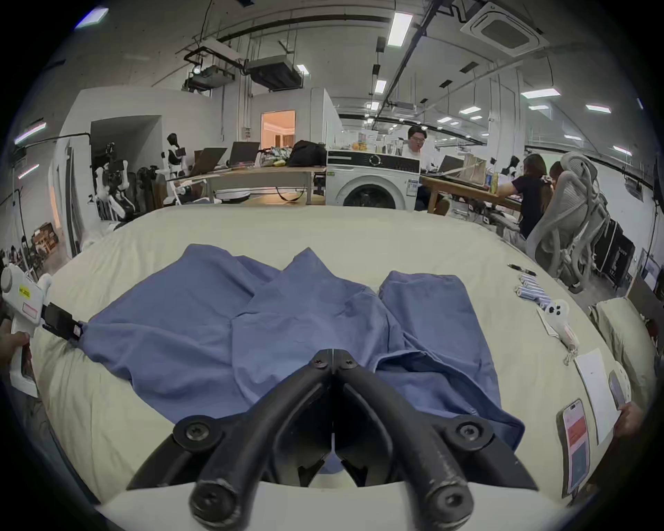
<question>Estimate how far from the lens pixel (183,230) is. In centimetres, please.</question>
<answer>about 56.8 centimetres</answer>
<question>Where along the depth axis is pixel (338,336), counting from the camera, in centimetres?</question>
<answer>about 22.5 centimetres</answer>
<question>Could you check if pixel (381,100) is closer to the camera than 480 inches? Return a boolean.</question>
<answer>true</answer>
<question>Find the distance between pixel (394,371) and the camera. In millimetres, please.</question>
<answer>about 192 millimetres</answer>
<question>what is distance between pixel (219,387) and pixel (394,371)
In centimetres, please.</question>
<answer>about 19.3 centimetres</answer>
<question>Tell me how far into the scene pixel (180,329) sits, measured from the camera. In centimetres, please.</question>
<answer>about 21.3 centimetres</answer>
